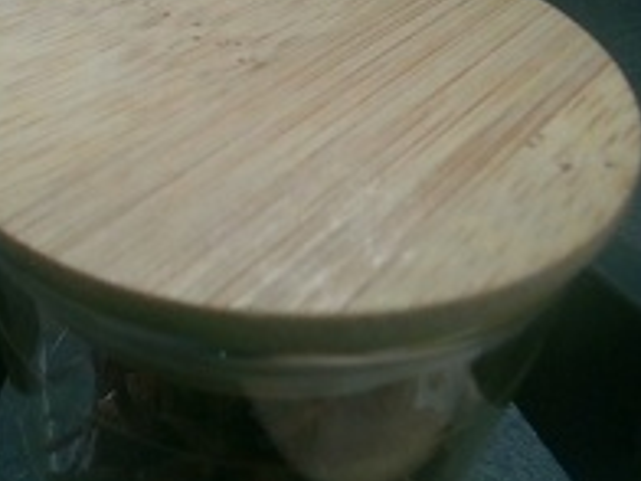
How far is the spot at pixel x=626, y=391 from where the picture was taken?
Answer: Roughly 8.0 cm.
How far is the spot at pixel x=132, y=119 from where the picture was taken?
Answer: Roughly 6.6 cm.
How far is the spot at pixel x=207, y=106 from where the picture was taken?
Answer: Roughly 6.9 cm.
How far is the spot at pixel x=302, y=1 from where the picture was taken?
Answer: Roughly 8.5 cm.
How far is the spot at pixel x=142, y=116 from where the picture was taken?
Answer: Roughly 6.7 cm.
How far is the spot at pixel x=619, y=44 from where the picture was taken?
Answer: Roughly 28.3 cm.
